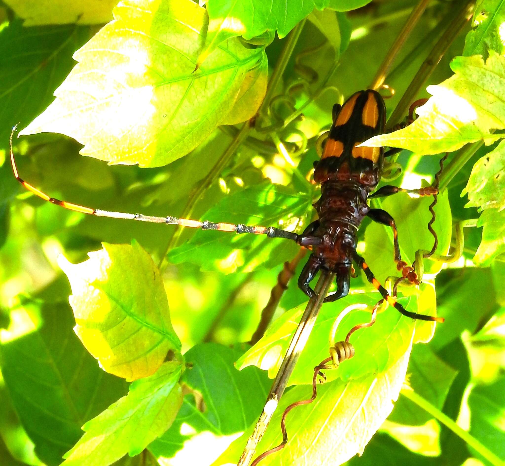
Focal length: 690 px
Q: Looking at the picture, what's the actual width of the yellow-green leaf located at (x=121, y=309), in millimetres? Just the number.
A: 15
